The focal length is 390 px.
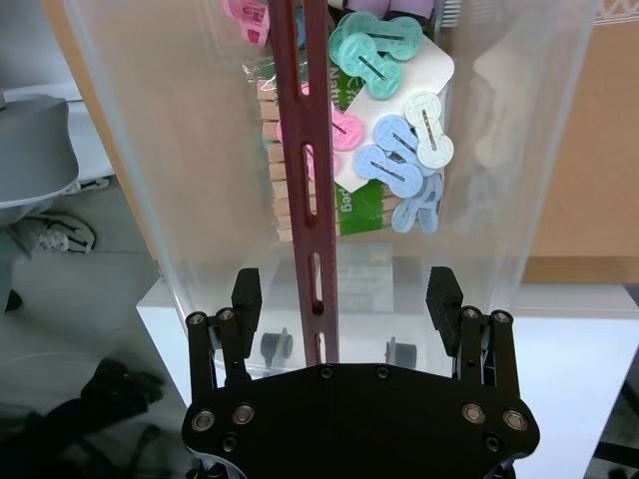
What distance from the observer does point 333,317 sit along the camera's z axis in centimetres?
19.3

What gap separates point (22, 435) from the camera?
199.1cm

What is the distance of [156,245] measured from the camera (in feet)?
0.691

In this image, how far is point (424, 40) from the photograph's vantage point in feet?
0.820

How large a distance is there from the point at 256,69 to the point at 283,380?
0.217 metres

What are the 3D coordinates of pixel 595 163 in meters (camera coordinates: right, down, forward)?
(0.218, -0.061, 0.304)

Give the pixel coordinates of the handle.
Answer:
(312, 180)

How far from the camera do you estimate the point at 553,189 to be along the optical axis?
32.2cm

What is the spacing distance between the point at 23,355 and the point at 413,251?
74.25 inches

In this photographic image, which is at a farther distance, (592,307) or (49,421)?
(49,421)

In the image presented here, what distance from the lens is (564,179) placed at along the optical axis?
31.5 centimetres

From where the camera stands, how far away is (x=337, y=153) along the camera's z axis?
283mm

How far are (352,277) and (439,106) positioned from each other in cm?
14.0

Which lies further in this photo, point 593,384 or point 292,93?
point 593,384

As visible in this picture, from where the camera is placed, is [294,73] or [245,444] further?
[294,73]

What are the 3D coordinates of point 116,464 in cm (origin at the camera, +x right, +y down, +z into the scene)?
(-101.8, 113.4, 196.0)

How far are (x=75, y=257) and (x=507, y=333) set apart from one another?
4.457 feet

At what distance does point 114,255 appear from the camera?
1.176m
